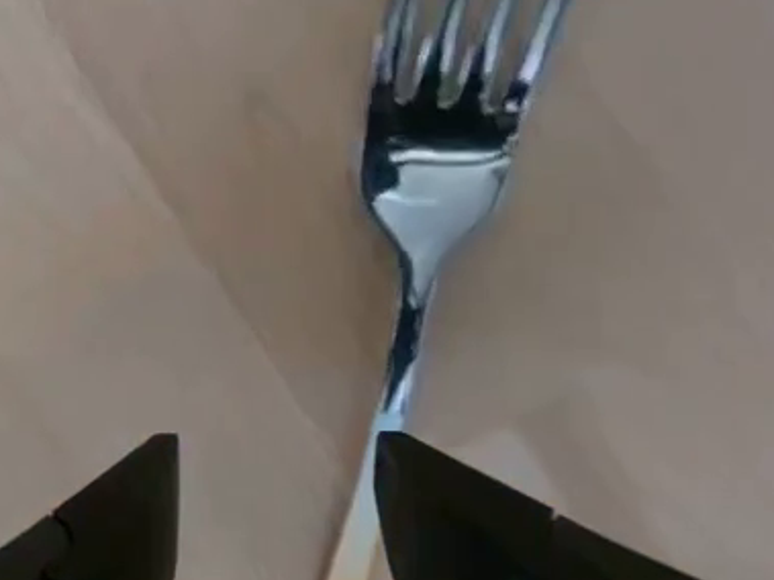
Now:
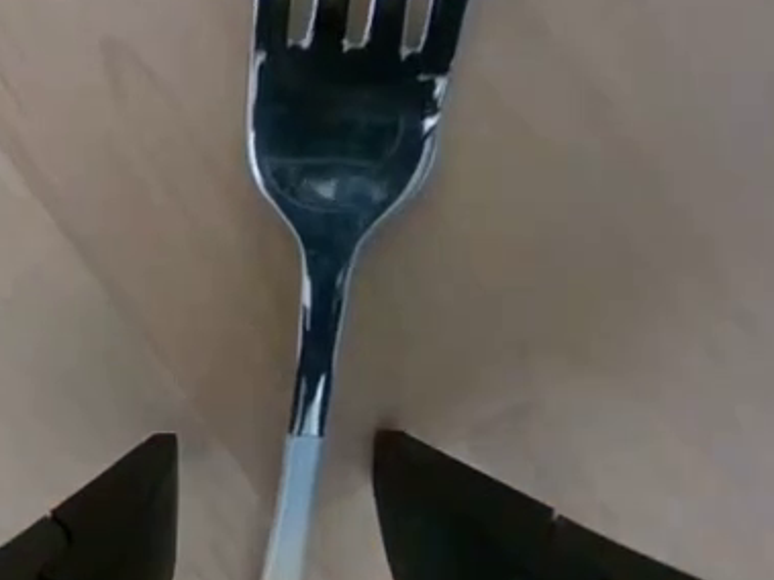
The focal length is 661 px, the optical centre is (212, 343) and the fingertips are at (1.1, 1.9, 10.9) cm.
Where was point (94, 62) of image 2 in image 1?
[237, 112]
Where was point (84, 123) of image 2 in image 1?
[222, 159]
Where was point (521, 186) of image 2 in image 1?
[576, 214]
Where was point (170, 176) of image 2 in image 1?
[289, 203]
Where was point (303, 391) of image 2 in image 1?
[390, 379]
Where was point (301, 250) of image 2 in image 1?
[395, 260]
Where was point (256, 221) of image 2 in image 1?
[357, 238]
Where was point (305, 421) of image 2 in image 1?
[390, 404]
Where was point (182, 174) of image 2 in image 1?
[300, 201]
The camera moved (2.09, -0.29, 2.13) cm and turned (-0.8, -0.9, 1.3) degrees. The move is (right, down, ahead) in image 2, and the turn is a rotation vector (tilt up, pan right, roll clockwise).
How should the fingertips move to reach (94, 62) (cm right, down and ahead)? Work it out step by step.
In image 1: (237, 112)
Lens distortion: small
With the camera's turn undone = (237, 112) rotated by (0.8, 0.9, -1.3) degrees = (242, 101)
Parallax in x = 242 - 94 = 148 px
Pixels from centre = 242 - 212 = 30 px
Depth = (focal length * move right - pixels from centre * move ahead) / parallax = (661 * 2.09 - 30 * 2.13) / 148 = (1381.49 - 63.9) / 148 = 1317.59 / 148 = 8.9 cm
Right of the camera = (x - centre x) * depth / focal length = (94 - 212) * 8.9 / 661 = -1.6 cm
Down from the camera = (y - centre y) * depth / focal length = (62 - 343) * 8.9 / 661 = -3.8 cm
Offset = (right, down, depth) - fingertips = (-1.6, -3.8, 8.9) - (1.1, 1.9, 10.9) = (-2.7, -5.7, -2.0) cm
Would the fingertips close on that exact spot? no
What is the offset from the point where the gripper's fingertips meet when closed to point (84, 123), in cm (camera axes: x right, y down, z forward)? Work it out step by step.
In image 1: (222, 159)
Lens distortion: small
With the camera's turn undone = (222, 159) rotated by (0.8, 0.9, -1.3) degrees = (228, 149)
Parallax in x = 228 - 84 = 144 px
Pixels from centre = 228 - 212 = 16 px
Depth = (focal length * move right - pixels from centre * move ahead) / parallax = (661 * 2.09 - 16 * 2.13) / 144 = (1381.49 - 34.08) / 144 = 1347.41 / 144 = 9.4 cm
Right of the camera = (x - centre x) * depth / focal length = (84 - 212) * 9.4 / 661 = -1.8 cm
Down from the camera = (y - centre y) * depth / focal length = (123 - 343) * 9.4 / 661 = -3.1 cm
Offset = (right, down, depth) - fingertips = (-1.8, -3.1, 9.4) - (1.1, 1.9, 10.9) = (-2.9, -5.0, -1.5) cm
Would the fingertips close on that exact spot? no
